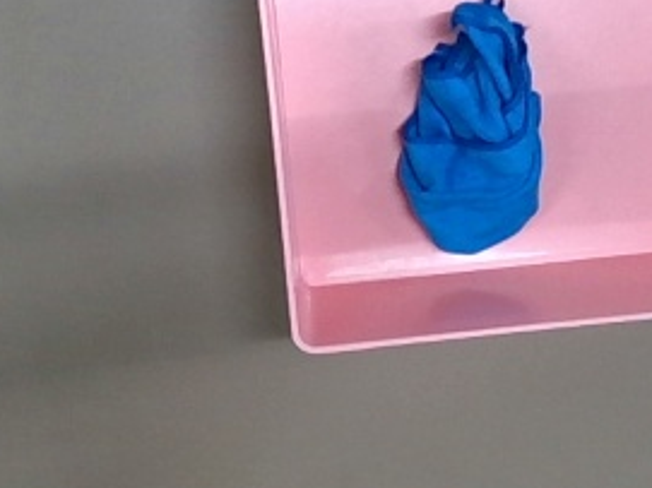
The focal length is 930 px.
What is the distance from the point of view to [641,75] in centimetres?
62.2

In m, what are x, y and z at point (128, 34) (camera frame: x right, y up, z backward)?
(-0.128, 0.135, -0.591)

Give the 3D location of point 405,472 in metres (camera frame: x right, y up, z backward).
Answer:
(0.056, -0.165, -0.682)

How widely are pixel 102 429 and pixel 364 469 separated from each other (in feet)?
0.625

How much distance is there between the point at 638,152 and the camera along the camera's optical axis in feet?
2.083

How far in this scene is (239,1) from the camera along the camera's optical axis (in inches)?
23.29

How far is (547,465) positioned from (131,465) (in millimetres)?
300

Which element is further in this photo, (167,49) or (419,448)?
(419,448)

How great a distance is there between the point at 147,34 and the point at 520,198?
26.4cm

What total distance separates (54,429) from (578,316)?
1.200ft

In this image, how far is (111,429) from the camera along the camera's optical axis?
0.658m

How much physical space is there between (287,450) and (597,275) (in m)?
0.247

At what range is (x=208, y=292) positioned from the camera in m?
0.638

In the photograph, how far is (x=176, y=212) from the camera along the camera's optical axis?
62.3 centimetres

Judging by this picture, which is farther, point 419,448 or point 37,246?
point 419,448

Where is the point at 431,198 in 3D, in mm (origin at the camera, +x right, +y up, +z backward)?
(68, 30, -615)

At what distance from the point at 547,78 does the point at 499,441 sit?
259mm

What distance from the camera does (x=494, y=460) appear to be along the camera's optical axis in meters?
0.685

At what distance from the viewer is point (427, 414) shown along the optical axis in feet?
2.204

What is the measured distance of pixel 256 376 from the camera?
25.82 inches
